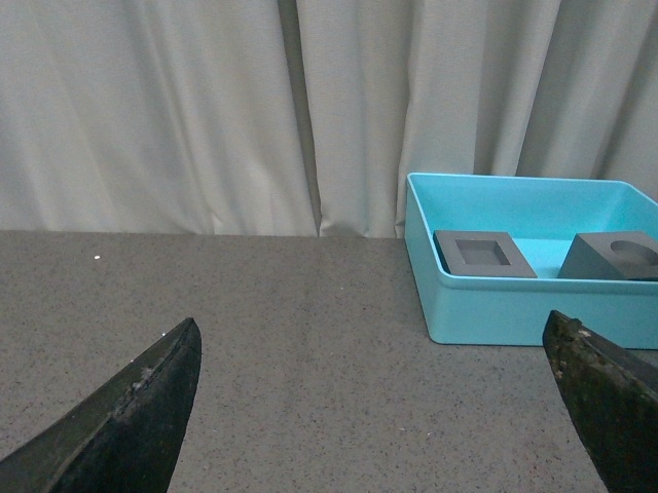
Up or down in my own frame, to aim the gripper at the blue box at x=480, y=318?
down

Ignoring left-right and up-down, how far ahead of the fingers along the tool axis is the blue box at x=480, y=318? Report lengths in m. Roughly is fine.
0.25

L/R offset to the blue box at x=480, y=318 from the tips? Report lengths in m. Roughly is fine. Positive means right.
0.15

